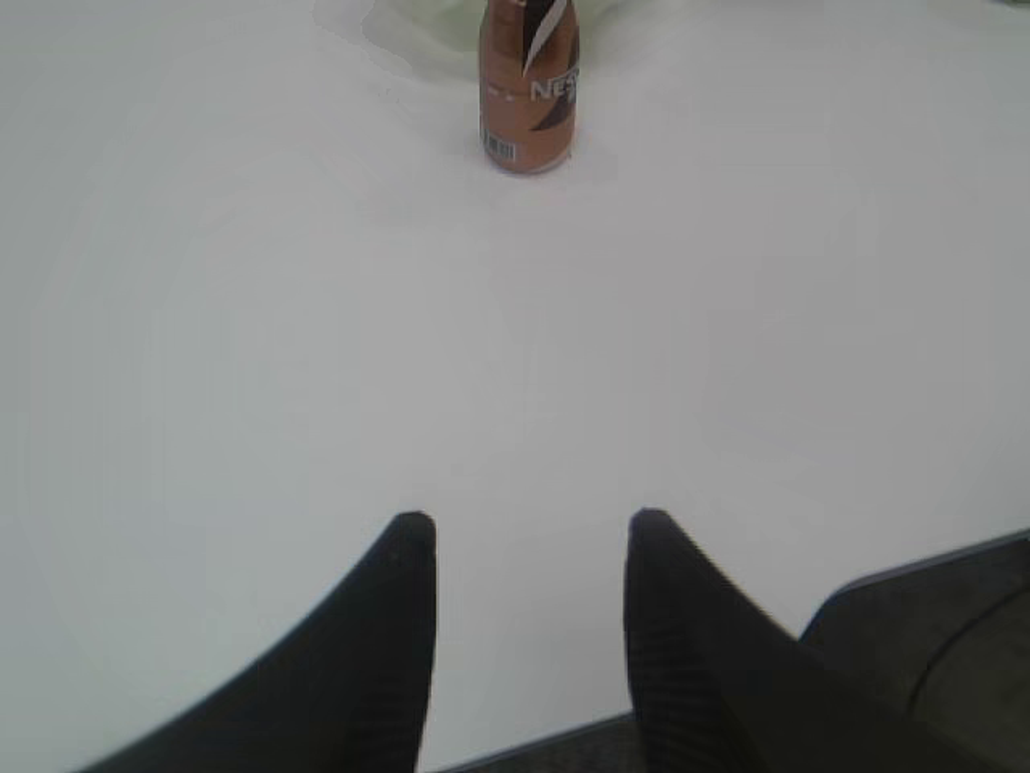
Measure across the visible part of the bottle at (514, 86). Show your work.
Actual size ≈ 5.4 cm
Edge pixels: (480, 86), (575, 86)
Size in pixels = 575 - 480 = 95 px
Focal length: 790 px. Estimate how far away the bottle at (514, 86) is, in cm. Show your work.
Distance from the camera = focal length * actual size / size in pixels = 790 * 5.4 / 95 = 44.9 cm
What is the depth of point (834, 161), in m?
0.503
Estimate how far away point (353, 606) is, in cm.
8.9
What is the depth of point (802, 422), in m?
0.398
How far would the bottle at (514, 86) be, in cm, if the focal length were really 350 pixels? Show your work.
Distance from the camera = focal length * actual size / size in pixels = 350 * 5.4 / 95 = 19.9 cm
